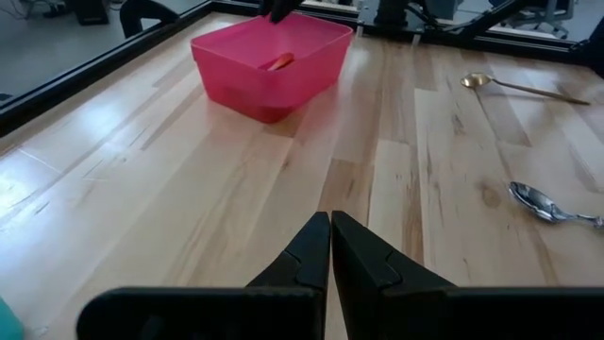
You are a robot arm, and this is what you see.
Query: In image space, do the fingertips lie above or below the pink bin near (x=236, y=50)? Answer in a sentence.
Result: The fingertips appear below the pink bin near (x=236, y=50) in the photo.
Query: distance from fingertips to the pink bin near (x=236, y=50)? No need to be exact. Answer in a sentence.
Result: The pink bin near (x=236, y=50) lies roughly 356 millimetres from the fingertips.
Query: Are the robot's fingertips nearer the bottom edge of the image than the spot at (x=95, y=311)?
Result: No.
